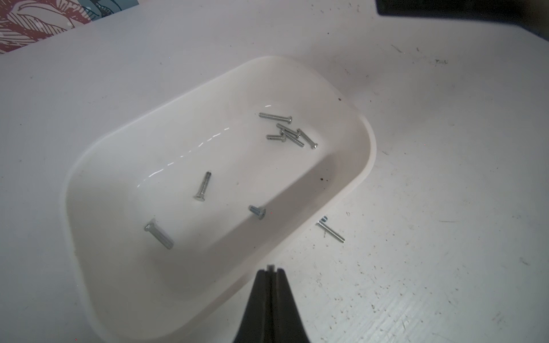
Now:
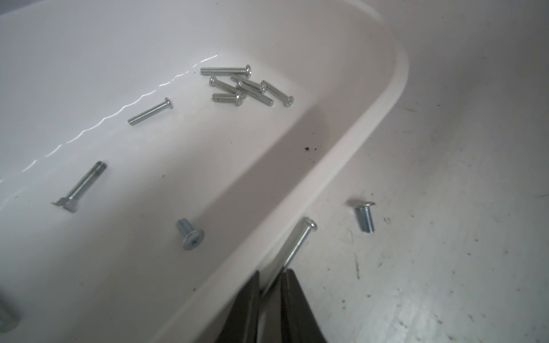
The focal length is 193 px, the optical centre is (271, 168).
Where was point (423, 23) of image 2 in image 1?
[418, 89]
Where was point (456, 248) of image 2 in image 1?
[380, 236]
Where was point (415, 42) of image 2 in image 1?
[406, 104]
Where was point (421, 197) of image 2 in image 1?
[371, 207]
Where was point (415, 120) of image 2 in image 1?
[384, 161]
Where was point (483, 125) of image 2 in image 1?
[428, 173]
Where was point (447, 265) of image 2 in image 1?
[372, 243]
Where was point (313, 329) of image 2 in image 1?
on the gripper
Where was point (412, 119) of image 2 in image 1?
[383, 160]
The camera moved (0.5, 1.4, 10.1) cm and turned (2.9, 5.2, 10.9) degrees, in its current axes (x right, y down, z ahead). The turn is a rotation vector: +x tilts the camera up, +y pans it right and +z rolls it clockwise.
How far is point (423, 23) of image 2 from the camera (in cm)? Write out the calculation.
Match in image 1: (418, 89)
Lens distortion: small, but non-square pixels can throw off triangulation
Depth ~ 20.5 cm
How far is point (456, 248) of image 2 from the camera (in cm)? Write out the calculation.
Match in image 1: (380, 236)
Lens distortion: small
With the camera's turn undone = (380, 236) rotated by (-2.9, -5.2, -10.9) degrees = (371, 224)
Parallax in x = 371 - 456 = -85 px
Pixels from centre = 371 - 271 = 100 px
Depth = (focal length * move right - pixels from centre * move ahead) / parallax = (193 * 0.5 - 100 * 10.1) / (-85) = (96.5 - 1010) / (-85) = -913.5 / (-85) = 10.7 cm
